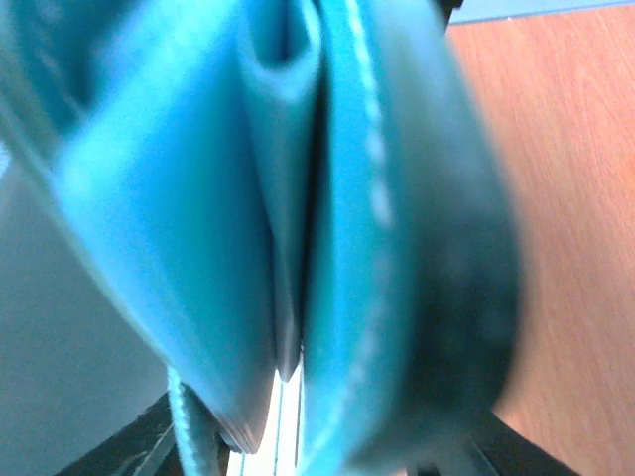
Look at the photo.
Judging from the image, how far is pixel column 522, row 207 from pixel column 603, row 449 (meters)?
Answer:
roughly 0.225 meters
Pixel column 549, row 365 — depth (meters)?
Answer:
roughly 0.335 meters
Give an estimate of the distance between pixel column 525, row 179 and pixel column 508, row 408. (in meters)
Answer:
roughly 0.240 meters
